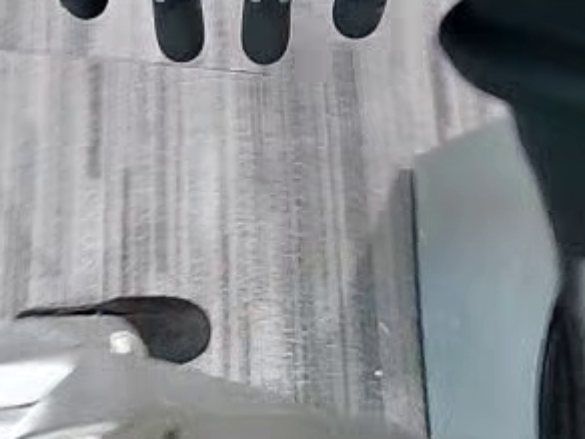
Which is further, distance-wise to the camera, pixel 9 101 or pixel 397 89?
pixel 397 89

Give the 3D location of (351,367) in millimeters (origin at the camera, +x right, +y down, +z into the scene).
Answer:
(57, 145, 643)

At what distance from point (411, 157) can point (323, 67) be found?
0.456 feet

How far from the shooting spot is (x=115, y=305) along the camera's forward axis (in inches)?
21.57

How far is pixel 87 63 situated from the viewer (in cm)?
58.3

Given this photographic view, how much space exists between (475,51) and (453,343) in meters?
0.545

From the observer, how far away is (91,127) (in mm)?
578

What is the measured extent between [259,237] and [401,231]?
0.159 meters

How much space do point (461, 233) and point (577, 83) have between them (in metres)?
0.543

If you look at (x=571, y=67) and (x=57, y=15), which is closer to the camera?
(x=571, y=67)

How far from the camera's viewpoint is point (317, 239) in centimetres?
64.4

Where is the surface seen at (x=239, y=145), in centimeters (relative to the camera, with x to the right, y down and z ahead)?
(-5.4, -7.5, 62.6)

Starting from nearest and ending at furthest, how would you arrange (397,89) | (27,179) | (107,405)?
(107,405), (27,179), (397,89)

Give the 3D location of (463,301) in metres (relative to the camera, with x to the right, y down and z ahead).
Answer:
(0.149, 0.071, 0.572)

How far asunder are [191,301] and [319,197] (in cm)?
16.9

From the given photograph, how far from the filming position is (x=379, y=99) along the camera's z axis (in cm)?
68.7

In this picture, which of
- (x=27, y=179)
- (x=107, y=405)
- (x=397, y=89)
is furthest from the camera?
(x=397, y=89)

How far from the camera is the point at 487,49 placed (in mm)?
65

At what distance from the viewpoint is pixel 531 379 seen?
48.4cm

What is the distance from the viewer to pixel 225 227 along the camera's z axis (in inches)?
24.10

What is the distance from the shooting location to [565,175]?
6.6 cm

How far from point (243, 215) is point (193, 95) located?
0.433 feet

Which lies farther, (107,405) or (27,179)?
(27,179)
